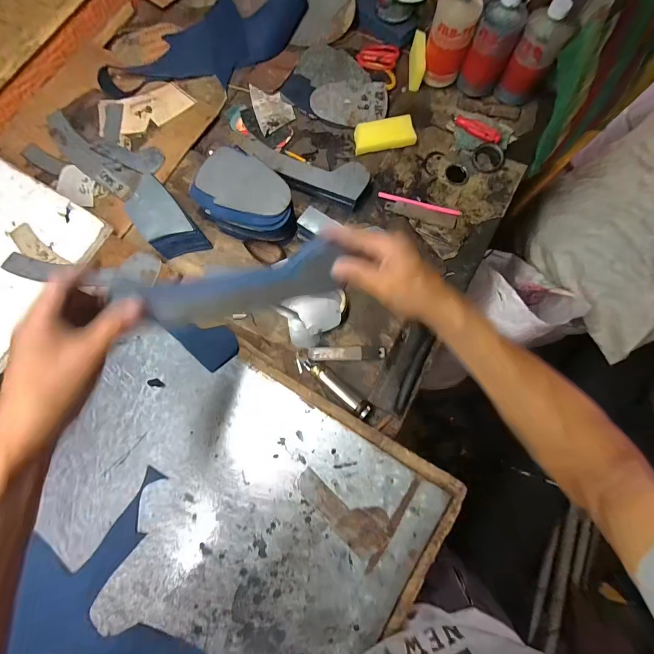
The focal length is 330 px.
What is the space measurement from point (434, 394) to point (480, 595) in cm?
73.1

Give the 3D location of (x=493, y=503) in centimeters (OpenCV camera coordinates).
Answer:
(63.8, 67.8, 125.5)

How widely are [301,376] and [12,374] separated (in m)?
0.34

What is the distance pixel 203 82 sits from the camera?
653mm

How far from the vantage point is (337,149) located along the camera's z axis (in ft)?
2.06

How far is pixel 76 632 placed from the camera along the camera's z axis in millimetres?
413

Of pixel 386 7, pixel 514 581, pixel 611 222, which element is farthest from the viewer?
pixel 514 581

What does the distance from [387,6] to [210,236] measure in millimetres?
551

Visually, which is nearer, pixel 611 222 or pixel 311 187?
pixel 311 187

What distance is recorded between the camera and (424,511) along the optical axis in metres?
0.44

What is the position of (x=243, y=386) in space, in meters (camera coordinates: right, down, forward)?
(-0.125, 0.089, 0.493)

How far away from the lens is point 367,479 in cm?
45.2

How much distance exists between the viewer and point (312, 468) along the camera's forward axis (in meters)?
0.46

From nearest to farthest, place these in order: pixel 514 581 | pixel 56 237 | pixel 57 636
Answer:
pixel 57 636 < pixel 56 237 < pixel 514 581

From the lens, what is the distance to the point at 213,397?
491 mm

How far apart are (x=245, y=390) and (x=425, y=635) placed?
36.6 centimetres

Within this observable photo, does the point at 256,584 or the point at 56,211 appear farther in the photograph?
the point at 56,211

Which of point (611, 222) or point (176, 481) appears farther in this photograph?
point (611, 222)

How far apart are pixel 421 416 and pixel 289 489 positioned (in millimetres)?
995

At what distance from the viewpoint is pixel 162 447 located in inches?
18.78

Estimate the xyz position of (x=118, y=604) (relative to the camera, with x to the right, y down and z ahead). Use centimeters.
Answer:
(-27.4, 36.4, 43.0)

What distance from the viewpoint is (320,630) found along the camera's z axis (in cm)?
42.0

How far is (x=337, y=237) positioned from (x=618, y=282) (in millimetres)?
739
